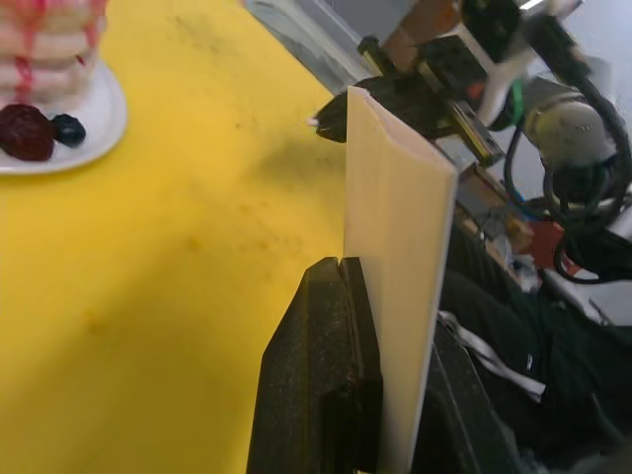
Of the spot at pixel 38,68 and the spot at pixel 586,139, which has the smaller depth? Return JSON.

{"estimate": "spot at pixel 38,68"}

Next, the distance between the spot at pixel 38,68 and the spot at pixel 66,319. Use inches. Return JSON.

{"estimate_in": 3.5}

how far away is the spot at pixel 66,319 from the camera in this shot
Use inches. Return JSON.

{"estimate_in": 5.3}

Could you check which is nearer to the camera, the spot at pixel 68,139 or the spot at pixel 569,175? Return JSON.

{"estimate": "spot at pixel 68,139"}

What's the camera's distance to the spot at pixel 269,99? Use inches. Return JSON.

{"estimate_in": 13.1}

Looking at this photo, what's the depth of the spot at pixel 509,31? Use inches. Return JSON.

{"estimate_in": 8.0}

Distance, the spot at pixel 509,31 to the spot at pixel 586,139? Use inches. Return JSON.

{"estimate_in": 5.5}

